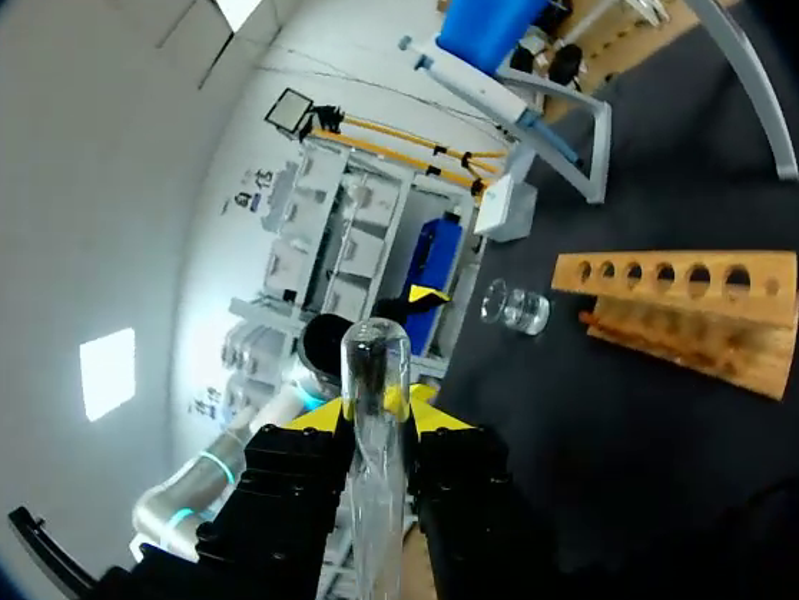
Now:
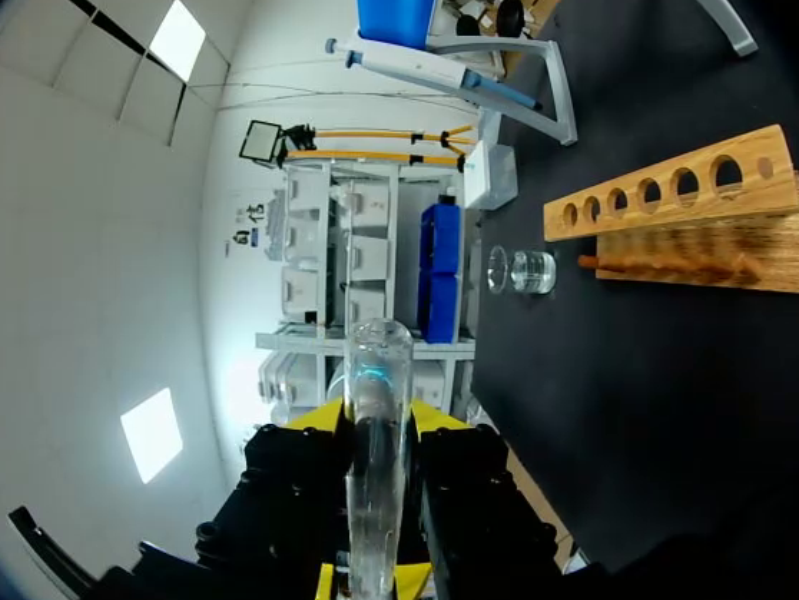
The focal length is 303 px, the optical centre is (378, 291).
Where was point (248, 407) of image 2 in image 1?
[208, 369]
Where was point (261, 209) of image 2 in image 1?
[269, 177]
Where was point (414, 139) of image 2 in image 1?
[437, 151]
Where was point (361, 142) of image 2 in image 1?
[385, 139]
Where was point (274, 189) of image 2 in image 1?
[287, 161]
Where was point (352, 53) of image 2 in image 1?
[424, 58]
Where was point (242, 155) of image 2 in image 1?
[268, 119]
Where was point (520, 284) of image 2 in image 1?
[511, 320]
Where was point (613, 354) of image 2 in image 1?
[584, 407]
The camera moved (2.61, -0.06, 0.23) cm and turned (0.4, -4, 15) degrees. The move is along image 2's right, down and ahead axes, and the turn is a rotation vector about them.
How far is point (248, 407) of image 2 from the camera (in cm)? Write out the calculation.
Same point in image 1: (208, 369)
Lens distortion: too large to triangulate
Estimated depth ≈ 249.8 cm
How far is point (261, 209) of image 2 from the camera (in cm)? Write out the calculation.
Same point in image 1: (269, 177)
Lens distortion: too large to triangulate
Estimated depth ≈ 231.3 cm
